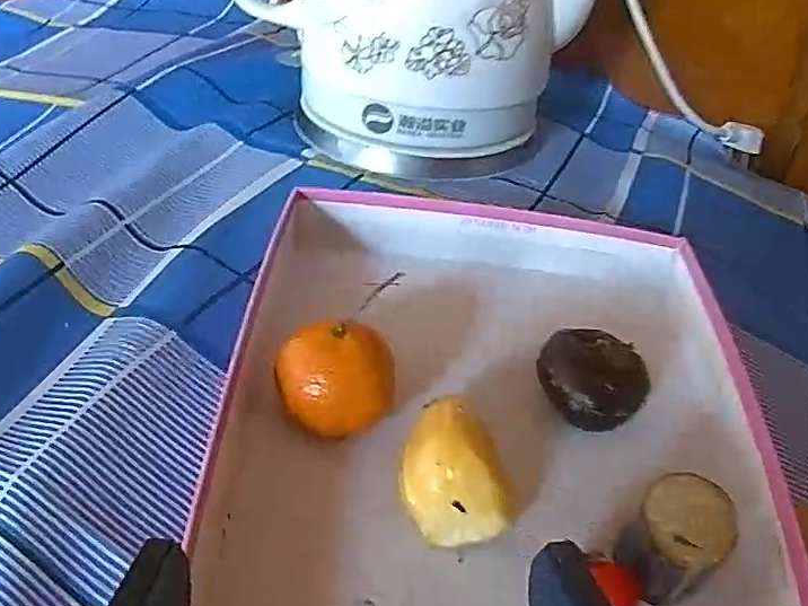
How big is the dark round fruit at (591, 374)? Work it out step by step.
Actual span ≈ 4.3 cm
Opposite edges: (556, 330), (628, 420)
Span in the image = √((628 − 556)² + (420 − 330)²) = 115 px
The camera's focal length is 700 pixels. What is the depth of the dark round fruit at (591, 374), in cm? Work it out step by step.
Depth = focal length × actual span ÷ span in the image = 700 × 4.3 ÷ 115 = 26.2 cm
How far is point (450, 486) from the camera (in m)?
0.203
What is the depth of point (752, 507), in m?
0.214
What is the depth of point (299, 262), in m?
0.303
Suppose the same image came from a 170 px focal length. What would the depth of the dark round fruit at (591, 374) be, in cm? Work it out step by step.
Depth = focal length × actual span ÷ span in the image = 170 × 4.3 ÷ 115 = 6.4 cm
